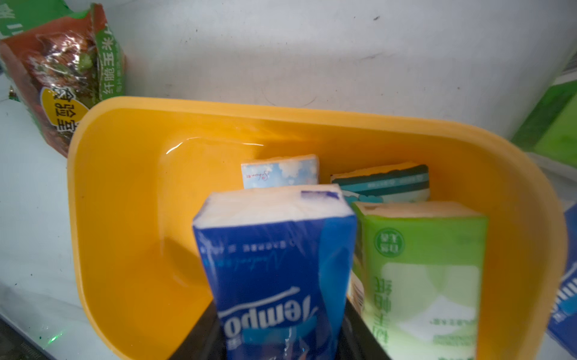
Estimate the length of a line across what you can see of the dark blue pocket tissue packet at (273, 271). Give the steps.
True size: about 4.1 cm
Opposite edges: (205, 271), (349, 271)
Apparent size = 349 - 205 = 144 px
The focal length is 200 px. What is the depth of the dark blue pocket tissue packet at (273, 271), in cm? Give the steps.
Distance from the camera = focal length * true size / apparent size = 200 * 4.1 / 144 = 5.7 cm
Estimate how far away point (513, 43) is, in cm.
11.5
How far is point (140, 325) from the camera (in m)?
0.153
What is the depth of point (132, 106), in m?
0.106
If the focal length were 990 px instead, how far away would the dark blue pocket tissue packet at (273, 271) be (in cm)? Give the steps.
Distance from the camera = focal length * true size / apparent size = 990 * 4.1 / 144 = 28.2 cm
